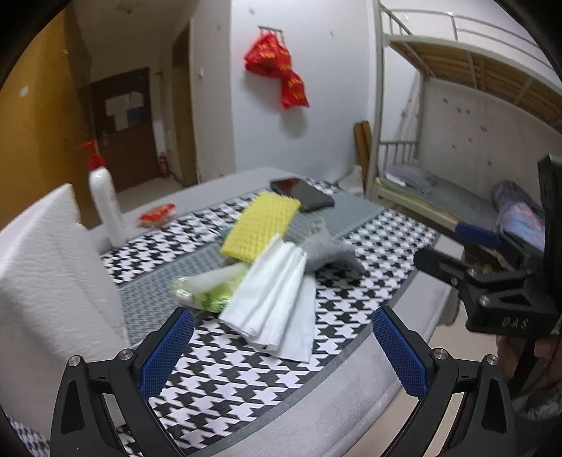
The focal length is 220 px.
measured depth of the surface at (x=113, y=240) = 300 mm
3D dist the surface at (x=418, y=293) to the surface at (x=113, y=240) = 480 mm
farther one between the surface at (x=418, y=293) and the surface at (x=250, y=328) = The surface at (x=418, y=293)
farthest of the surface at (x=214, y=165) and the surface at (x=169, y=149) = The surface at (x=169, y=149)
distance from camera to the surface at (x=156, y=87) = 2355 mm
